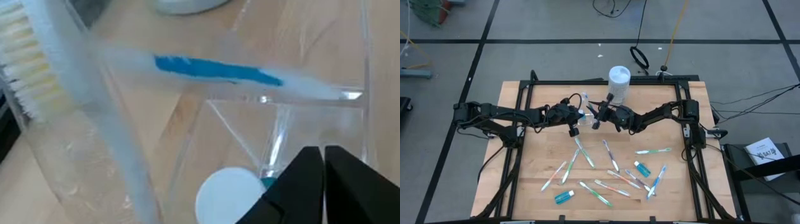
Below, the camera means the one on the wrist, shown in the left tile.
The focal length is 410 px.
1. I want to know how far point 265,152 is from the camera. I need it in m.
It's about 0.237 m away.
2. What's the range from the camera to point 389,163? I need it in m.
It's about 0.203 m away.
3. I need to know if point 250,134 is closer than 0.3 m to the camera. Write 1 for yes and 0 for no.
1
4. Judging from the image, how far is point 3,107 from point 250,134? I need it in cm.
About 18.3 cm.
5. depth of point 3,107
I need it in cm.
Approximately 32.1 cm.
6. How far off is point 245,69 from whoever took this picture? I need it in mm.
The camera is 271 mm from point 245,69.
